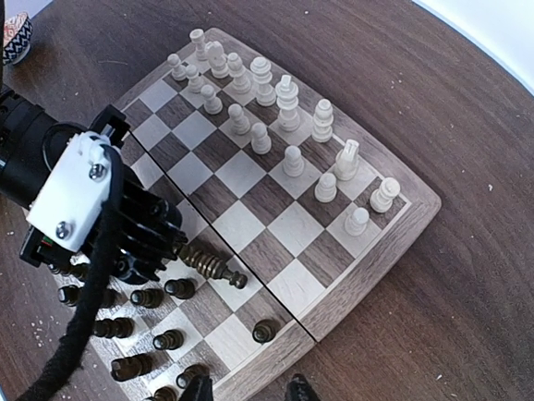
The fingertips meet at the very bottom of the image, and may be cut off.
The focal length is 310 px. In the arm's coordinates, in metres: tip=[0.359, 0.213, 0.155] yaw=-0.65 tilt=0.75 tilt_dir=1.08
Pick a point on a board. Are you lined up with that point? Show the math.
Board: at (255, 216)
Going straight down, the gripper lands at: (273, 352)
Error right in the image: about -0.010 m
Error up in the image: about 0.097 m
Image right, in the arm's axes = (cos(yaw), sin(yaw)) = (cos(-0.65), sin(-0.65)) = (0.796, -0.605)
Image up, in the arm's axes = (-sin(yaw), cos(yaw)) = (0.605, 0.796)
Move = error right * image right + error up * image up = -0.010 * (0.796, -0.605) + 0.097 * (0.605, 0.796) = (0.051, 0.083) m
Target = tip + move = (0.359, 0.213) + (0.051, 0.083) = (0.410, 0.296) m
Length of the move = sqrt(0.051^2 + 0.083^2) = 0.097 m
Lined up (within 0.02 m)? 0.097 >= 0.02, so no
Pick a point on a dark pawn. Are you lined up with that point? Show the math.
Dark pawn: at (181, 288)
Going straight down, the gripper lands at: (273, 352)
Error right in the image: about -0.060 m
Error up in the image: about 0.044 m
Image right, in the arm's axes = (cos(yaw), sin(yaw)) = (cos(-0.65), sin(-0.65)) = (0.796, -0.605)
Image up, in the arm's axes = (-sin(yaw), cos(yaw)) = (0.605, 0.796)
Move = error right * image right + error up * image up = -0.060 * (0.796, -0.605) + 0.044 * (0.605, 0.796) = (-0.021, 0.071) m
Target = tip + move = (0.359, 0.213) + (-0.021, 0.071) = (0.338, 0.284) m
Length of the move = sqrt((-0.021)^2 + 0.071^2) = 0.074 m
Lined up (within 0.02 m)? 0.074 >= 0.02, so no
